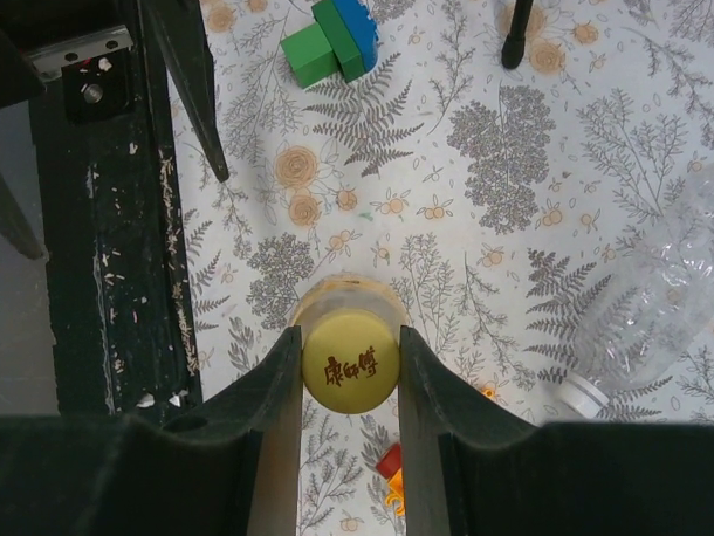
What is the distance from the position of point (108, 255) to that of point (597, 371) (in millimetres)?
432

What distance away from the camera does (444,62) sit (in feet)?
1.353

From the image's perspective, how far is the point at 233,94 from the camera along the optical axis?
17.28 inches

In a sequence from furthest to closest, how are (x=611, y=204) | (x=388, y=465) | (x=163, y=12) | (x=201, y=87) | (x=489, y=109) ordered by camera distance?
1. (x=489, y=109)
2. (x=611, y=204)
3. (x=388, y=465)
4. (x=201, y=87)
5. (x=163, y=12)

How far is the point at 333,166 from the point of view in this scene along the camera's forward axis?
0.413 metres

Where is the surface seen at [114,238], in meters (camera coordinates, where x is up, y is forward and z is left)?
(0.028, 0.439, 0.232)

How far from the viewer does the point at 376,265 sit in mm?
395

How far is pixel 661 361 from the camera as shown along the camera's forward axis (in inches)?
13.81

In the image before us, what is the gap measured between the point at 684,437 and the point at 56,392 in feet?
1.653

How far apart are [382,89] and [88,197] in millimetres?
300

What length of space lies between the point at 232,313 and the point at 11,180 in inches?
10.86

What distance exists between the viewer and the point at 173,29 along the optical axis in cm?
19.2

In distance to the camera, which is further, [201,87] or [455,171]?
[455,171]

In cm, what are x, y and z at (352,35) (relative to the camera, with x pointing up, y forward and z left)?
(19.8, 39.5, 0.3)

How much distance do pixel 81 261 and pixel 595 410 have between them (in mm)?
458

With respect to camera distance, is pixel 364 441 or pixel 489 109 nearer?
pixel 364 441

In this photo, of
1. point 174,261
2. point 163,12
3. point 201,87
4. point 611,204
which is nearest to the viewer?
point 163,12

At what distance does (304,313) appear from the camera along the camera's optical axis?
0.469ft

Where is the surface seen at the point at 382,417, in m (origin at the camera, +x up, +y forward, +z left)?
(-0.123, 0.376, -0.021)

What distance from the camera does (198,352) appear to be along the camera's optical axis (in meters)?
0.406

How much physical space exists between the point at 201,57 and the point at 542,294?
0.299 m

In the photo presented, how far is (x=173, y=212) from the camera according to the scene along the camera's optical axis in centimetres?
44.7

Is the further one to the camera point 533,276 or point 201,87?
point 533,276
